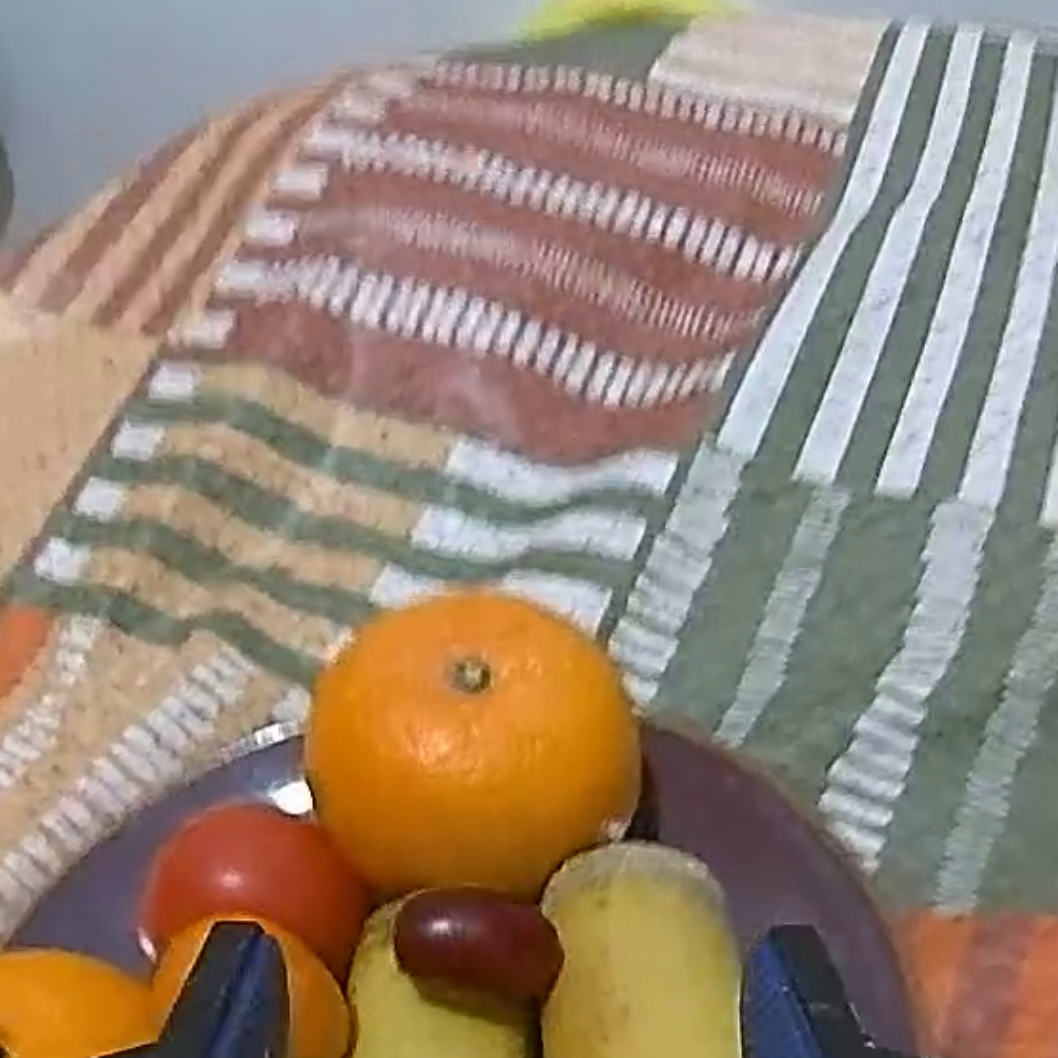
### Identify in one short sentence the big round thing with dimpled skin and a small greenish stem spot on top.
It is an orange citrus fruit.

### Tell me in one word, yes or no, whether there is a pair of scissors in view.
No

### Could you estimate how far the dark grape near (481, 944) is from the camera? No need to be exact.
approximately 19 cm

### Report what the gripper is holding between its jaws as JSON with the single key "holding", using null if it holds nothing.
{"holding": null}

